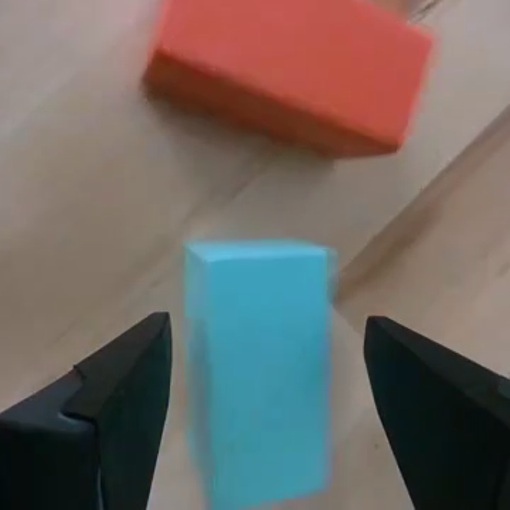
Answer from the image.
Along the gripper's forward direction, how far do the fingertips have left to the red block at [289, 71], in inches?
0.4 in.
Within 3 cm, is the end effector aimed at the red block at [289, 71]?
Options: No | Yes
No
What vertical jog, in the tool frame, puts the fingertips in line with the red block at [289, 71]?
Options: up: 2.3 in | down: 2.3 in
up: 2.3 in
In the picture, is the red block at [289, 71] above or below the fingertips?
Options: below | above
above
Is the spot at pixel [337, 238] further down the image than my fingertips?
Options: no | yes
no
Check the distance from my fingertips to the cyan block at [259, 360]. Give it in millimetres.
9 mm.
